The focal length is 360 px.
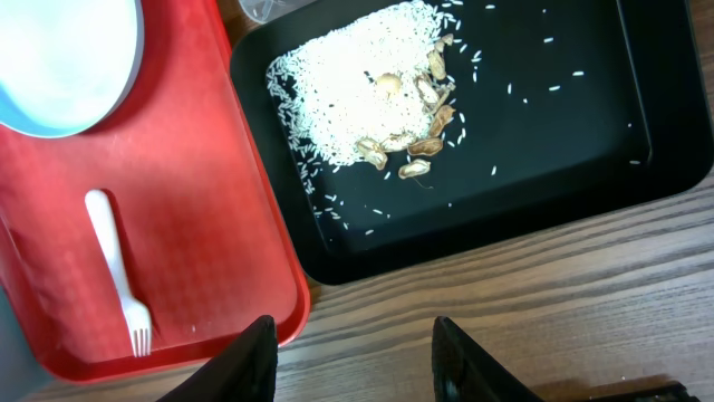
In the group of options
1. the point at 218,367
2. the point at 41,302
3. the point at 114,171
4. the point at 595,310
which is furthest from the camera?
the point at 41,302

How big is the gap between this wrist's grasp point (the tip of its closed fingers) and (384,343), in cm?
23.2

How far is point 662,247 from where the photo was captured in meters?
0.26

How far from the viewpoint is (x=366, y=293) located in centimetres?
30.3

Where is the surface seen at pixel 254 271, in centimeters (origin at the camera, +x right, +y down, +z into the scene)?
(-8.6, 6.2, 31.5)

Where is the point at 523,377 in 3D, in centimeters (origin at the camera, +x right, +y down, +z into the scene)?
(13.9, 14.6, 29.4)

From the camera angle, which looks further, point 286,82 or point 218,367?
point 286,82

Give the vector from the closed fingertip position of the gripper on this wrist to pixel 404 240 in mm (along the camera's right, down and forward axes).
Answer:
(40, -3, 193)

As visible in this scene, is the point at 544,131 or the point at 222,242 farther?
the point at 222,242

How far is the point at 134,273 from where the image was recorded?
33.6cm

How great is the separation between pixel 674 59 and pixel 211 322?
0.40 m

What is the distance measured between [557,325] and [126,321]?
14.93 inches

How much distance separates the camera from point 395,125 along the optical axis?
27.0cm

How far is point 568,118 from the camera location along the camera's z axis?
0.25 metres

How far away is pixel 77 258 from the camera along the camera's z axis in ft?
1.13

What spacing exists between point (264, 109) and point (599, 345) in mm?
317

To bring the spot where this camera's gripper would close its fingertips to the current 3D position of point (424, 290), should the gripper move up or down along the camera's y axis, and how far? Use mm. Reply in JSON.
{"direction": "down", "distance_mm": 39}

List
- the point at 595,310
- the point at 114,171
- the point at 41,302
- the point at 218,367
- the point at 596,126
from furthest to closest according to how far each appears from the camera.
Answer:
the point at 41,302 → the point at 114,171 → the point at 595,310 → the point at 596,126 → the point at 218,367

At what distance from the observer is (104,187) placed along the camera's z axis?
1.064ft

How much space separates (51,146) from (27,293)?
0.503 feet

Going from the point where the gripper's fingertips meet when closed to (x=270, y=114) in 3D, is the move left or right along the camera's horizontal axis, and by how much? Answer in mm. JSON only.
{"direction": "left", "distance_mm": 64}

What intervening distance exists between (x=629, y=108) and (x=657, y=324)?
162 mm

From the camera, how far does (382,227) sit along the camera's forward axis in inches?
11.38

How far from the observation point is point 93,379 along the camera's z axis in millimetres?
352

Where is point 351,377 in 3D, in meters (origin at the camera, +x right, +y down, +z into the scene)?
(-0.001, 0.158, 0.320)

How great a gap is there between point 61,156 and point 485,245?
0.37m

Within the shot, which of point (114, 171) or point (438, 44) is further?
point (114, 171)
